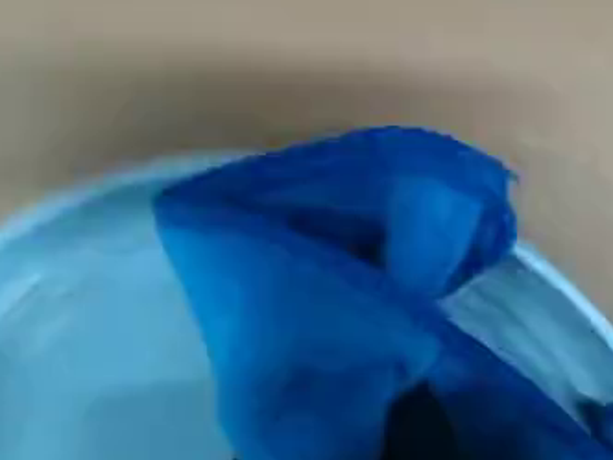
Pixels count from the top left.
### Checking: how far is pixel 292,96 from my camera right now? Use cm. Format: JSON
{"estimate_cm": 17.1}

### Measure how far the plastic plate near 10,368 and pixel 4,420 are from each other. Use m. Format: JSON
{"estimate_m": 0.014}

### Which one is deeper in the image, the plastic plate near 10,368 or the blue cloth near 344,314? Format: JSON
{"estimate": "plastic plate"}

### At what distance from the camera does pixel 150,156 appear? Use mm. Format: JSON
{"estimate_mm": 177}

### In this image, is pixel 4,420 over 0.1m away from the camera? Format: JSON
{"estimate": true}

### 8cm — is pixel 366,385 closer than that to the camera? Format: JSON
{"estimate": false}

